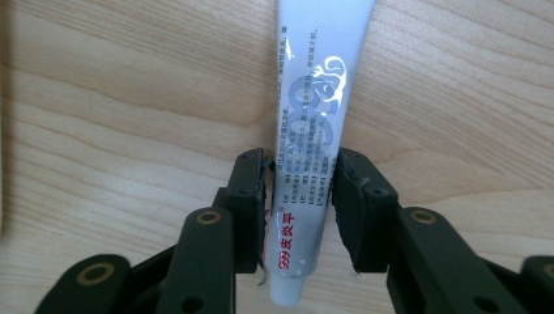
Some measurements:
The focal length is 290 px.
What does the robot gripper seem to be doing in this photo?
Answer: Grasping a tube
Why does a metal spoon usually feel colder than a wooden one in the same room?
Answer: Metal conducts heat away from your hand faster than wood does.
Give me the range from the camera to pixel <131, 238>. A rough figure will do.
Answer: 12 cm
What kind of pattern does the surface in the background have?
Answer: Wood grain
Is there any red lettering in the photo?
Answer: Yes, there is
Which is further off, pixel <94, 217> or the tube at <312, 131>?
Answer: pixel <94, 217>
